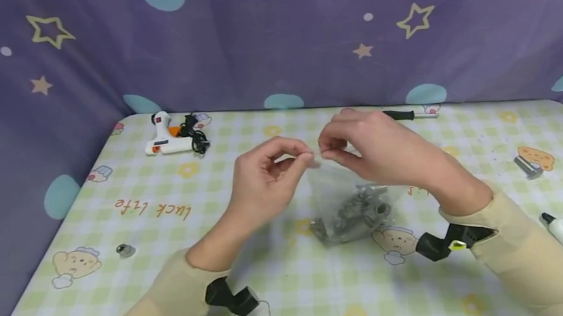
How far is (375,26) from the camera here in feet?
1.554

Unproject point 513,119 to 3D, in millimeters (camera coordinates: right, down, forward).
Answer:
(490, -88, 588)

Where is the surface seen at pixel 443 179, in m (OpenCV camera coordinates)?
(0.157, 0.024, 0.286)

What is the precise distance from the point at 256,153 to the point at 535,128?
60.0 cm

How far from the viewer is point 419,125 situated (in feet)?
2.035

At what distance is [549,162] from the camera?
0.523 meters

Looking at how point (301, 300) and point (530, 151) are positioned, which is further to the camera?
point (530, 151)

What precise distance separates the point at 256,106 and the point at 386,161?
0.427 metres

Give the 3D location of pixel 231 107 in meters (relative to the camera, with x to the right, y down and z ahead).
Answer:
(-0.106, -0.122, 0.685)

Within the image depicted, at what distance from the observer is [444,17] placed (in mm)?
458

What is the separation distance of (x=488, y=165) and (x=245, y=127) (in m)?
0.494

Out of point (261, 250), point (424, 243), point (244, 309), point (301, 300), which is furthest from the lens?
point (261, 250)

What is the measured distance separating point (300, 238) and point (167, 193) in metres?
0.264

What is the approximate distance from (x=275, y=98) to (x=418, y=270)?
0.435 meters

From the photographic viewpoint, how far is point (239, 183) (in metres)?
0.361

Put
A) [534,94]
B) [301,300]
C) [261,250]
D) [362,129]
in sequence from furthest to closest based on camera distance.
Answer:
[534,94], [261,250], [301,300], [362,129]

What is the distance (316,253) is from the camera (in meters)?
0.504

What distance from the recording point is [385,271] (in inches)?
18.71

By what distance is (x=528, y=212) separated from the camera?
48.0 cm

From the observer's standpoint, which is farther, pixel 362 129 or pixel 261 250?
pixel 261 250

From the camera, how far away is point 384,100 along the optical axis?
2.074 ft

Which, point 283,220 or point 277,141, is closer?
point 277,141

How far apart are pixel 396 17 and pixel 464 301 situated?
0.487m
